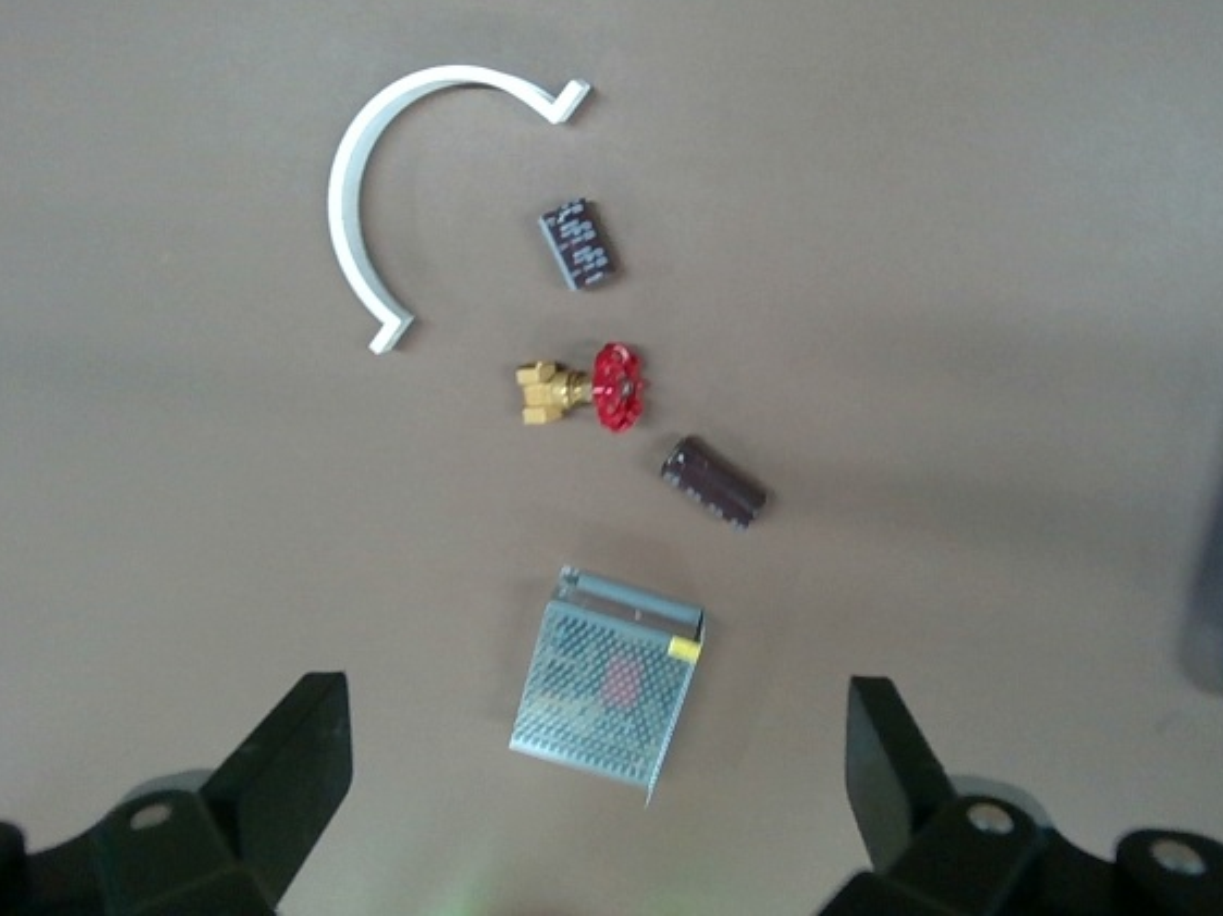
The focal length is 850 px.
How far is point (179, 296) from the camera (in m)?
0.536
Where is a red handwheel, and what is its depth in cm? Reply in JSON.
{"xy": [616, 377], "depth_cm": 48.1}
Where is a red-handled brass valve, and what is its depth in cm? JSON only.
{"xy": [553, 388], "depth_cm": 50.3}
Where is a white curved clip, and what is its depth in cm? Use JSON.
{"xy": [351, 159], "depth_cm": 48.8}
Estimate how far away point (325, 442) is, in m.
0.551
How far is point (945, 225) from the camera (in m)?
0.483
